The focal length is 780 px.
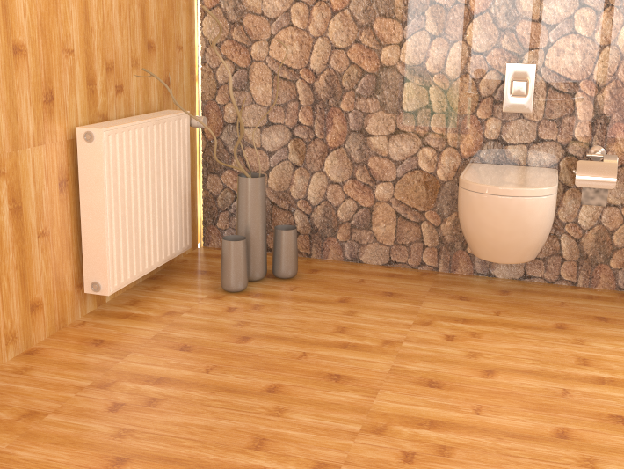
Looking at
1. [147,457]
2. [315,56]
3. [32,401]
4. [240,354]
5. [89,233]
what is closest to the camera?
[147,457]

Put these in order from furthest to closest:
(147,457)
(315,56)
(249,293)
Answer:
(315,56), (249,293), (147,457)

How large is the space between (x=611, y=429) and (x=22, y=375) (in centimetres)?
173

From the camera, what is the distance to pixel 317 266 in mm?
3558

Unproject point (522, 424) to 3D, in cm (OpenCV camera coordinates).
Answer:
(58, 53, 216)

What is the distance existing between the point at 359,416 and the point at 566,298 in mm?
1377

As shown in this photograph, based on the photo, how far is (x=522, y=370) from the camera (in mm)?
2502

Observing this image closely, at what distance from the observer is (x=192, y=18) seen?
3.51 meters

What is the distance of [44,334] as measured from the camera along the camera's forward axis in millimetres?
2675

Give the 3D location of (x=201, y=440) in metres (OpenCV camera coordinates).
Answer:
(-0.29, 0.54, 2.05)

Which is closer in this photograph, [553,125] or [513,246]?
[513,246]

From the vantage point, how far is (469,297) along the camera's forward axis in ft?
10.4

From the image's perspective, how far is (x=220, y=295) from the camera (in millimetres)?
3147

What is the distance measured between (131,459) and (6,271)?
0.84m

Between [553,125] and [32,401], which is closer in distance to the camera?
[32,401]

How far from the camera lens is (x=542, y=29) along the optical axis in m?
3.11

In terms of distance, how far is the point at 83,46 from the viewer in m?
2.73

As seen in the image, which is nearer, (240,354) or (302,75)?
(240,354)

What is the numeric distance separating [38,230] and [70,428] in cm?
76

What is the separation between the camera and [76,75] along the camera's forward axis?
270 cm

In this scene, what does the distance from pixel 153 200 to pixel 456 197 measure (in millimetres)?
1289

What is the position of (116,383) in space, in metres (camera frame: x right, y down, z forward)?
(-0.59, 0.45, 2.36)

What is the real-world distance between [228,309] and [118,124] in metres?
0.80
